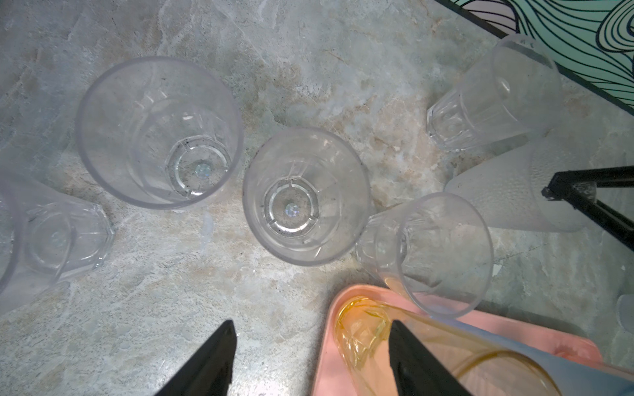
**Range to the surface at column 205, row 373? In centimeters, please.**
6.7 cm

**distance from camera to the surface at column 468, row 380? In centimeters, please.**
9.7 cm

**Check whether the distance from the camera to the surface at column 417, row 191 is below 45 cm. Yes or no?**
yes

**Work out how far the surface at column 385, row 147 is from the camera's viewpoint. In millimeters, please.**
262 mm

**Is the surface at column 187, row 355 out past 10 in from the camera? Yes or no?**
no

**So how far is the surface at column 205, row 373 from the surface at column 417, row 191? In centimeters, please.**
26.1 cm

